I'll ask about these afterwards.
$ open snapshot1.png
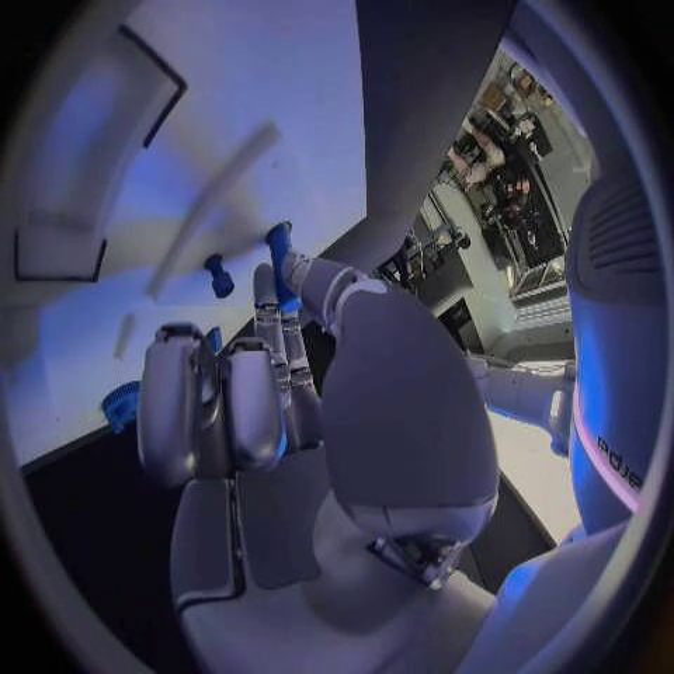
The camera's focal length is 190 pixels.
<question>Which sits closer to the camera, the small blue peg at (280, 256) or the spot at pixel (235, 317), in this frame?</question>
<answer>the small blue peg at (280, 256)</answer>
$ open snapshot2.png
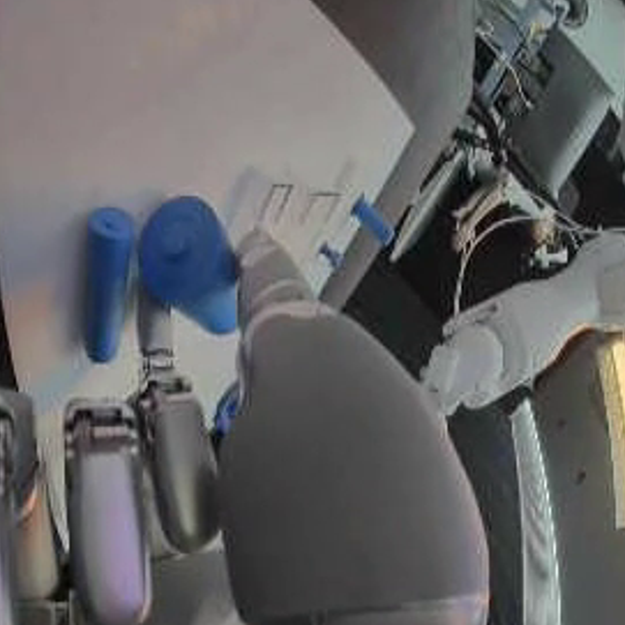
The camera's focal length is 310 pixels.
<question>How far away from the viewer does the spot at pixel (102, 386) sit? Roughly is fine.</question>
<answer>about 0.13m</answer>
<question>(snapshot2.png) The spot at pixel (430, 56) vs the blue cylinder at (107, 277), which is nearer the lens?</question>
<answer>the blue cylinder at (107, 277)</answer>
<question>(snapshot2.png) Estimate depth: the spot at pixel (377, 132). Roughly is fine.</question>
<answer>about 0.24m</answer>
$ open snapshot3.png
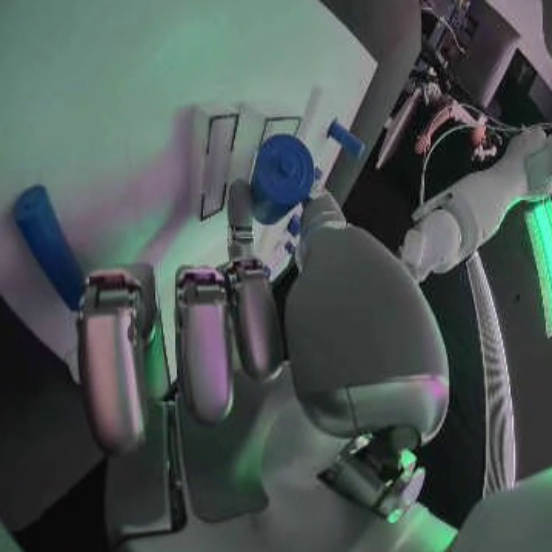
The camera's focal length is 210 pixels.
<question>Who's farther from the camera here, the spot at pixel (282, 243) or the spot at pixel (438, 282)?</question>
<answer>the spot at pixel (438, 282)</answer>
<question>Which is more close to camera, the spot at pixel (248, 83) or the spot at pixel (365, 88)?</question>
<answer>the spot at pixel (248, 83)</answer>
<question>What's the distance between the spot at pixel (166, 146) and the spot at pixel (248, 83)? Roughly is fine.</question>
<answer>about 0.05m</answer>
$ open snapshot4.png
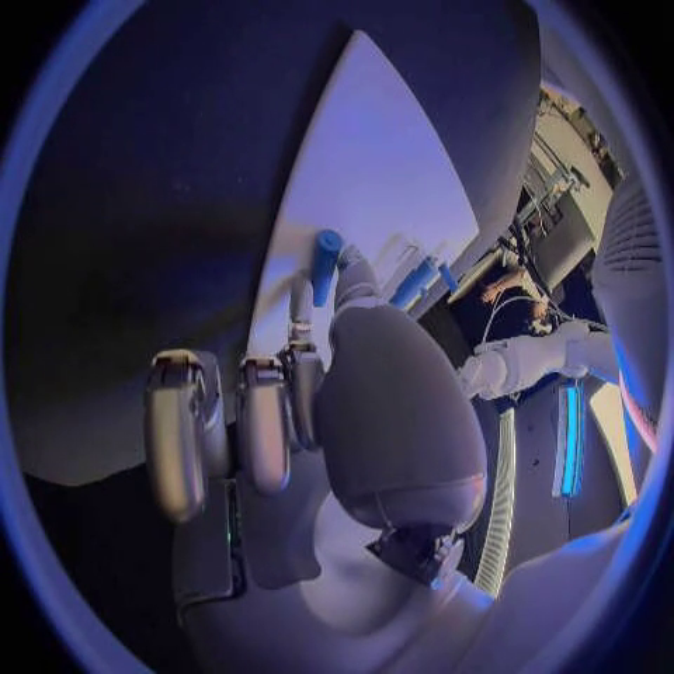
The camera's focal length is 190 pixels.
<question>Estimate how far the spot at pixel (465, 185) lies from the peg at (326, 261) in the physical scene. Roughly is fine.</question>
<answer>about 0.16m</answer>
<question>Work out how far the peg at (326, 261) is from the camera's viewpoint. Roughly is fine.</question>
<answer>about 0.11m</answer>
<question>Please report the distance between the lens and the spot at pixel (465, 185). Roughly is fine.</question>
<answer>about 0.14m</answer>
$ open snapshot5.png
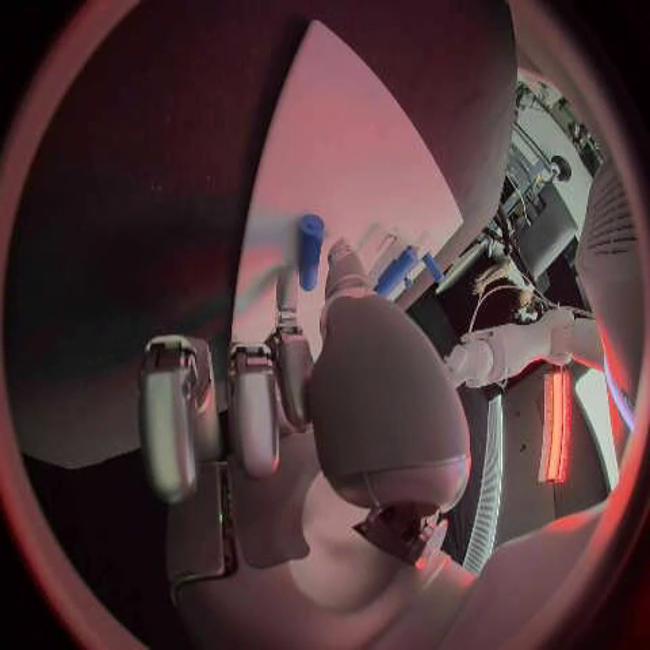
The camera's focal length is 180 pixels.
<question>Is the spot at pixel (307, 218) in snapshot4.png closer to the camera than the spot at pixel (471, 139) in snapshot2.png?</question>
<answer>yes</answer>
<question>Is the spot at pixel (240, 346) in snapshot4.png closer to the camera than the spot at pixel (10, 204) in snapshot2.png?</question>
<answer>no</answer>
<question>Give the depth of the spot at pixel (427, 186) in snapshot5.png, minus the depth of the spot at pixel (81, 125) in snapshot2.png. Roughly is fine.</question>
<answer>0.07m</answer>
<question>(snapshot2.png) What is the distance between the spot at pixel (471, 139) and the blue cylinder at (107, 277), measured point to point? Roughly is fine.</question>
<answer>about 1.00m</answer>
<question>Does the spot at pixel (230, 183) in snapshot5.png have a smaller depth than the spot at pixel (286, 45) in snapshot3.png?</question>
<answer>yes</answer>
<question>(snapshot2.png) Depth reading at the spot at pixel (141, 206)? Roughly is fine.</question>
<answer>about 0.10m</answer>
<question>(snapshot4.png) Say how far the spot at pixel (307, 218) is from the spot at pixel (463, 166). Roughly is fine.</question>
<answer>about 0.14m</answer>
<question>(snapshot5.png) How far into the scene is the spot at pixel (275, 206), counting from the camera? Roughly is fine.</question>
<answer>about 0.09m</answer>
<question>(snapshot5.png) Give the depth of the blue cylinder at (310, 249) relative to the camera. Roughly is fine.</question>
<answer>about 0.10m</answer>
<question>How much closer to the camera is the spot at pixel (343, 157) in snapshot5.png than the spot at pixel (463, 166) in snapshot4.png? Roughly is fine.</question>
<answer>0.03m</answer>
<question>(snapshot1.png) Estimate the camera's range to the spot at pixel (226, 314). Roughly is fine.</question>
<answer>about 0.18m</answer>
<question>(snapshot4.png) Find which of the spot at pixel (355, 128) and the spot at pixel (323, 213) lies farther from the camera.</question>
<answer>the spot at pixel (323, 213)</answer>
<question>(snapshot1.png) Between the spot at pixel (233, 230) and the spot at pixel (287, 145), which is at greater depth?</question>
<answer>the spot at pixel (233, 230)</answer>
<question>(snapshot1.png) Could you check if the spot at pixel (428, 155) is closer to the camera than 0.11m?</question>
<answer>no</answer>
